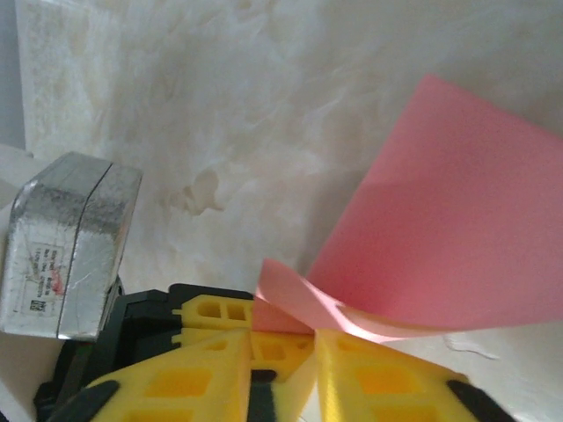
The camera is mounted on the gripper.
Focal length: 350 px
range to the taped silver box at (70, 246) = 8.7 centimetres
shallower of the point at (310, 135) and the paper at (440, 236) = The paper at (440, 236)
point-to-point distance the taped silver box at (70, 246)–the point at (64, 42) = 43.1 centimetres
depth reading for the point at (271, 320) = 14.0 centimetres
